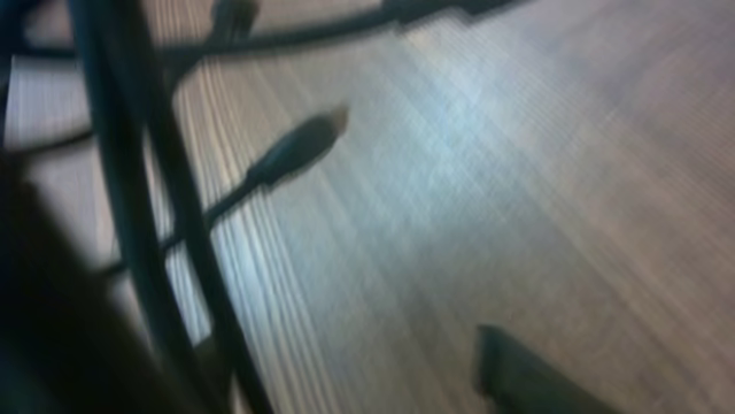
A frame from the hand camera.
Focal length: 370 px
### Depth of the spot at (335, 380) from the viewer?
It's about 0.171 m away.

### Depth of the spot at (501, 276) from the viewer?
It's about 0.160 m away.

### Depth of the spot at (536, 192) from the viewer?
It's about 0.167 m away.

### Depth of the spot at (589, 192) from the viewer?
It's about 0.158 m away.

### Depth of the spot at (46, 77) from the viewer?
It's about 0.434 m away.

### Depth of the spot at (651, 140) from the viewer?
It's about 0.156 m away.

